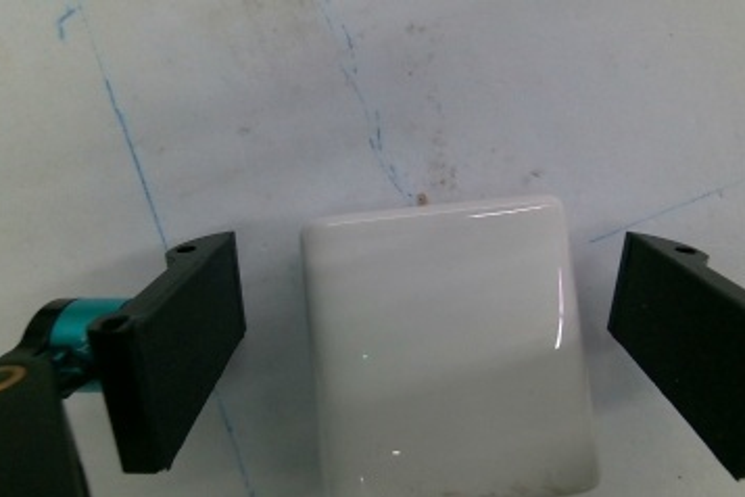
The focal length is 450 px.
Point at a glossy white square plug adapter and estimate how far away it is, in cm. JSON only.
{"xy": [455, 410], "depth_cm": 7.4}
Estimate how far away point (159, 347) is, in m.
0.06
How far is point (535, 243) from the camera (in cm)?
7.7
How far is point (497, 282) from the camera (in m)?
0.08
